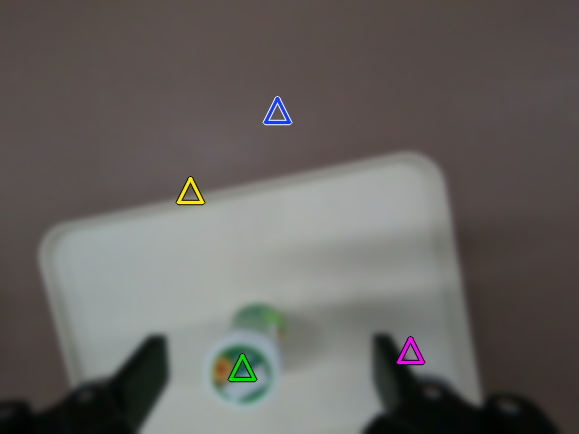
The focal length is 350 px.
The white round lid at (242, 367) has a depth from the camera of 10.0 inches.
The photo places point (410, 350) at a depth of 13.0 inches.
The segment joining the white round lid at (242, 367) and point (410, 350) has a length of 6.7 inches.
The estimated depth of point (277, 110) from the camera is 12.7 inches.
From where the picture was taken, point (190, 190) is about 13.1 inches away.
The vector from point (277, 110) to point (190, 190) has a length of 4.4 inches.
